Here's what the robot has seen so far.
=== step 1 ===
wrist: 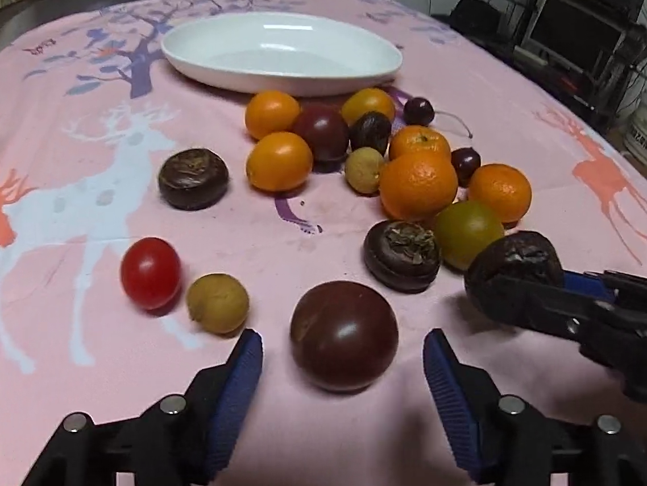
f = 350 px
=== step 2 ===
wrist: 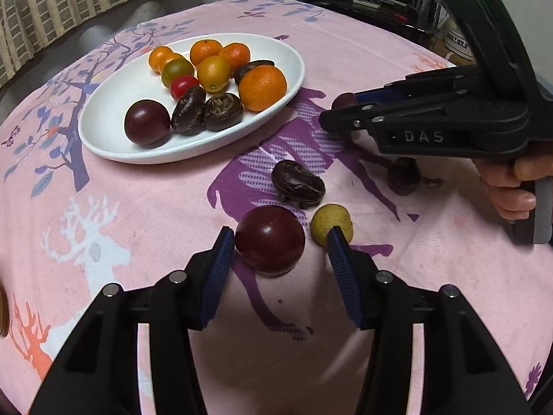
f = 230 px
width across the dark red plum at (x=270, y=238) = 1.3 in
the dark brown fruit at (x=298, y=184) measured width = 1.0 in
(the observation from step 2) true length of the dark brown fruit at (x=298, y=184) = 1.4 in
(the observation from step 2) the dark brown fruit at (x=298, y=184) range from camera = 5.6 in
